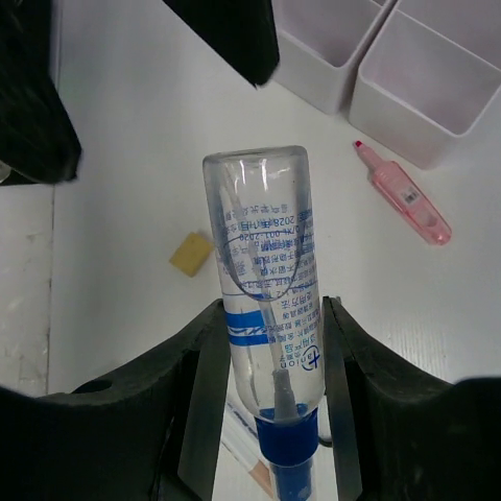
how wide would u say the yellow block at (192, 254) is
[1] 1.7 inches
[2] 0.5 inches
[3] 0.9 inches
[3] 0.9 inches
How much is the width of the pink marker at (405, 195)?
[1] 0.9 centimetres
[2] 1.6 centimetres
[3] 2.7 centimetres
[3] 2.7 centimetres
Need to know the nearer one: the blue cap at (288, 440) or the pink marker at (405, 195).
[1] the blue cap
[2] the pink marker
[1] the blue cap
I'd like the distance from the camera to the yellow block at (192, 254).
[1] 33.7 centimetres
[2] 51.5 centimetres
[1] 33.7 centimetres
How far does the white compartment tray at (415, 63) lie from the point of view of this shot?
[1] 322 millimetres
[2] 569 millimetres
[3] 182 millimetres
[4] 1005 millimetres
[1] 322 millimetres
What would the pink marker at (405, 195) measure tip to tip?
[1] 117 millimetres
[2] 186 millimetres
[1] 117 millimetres
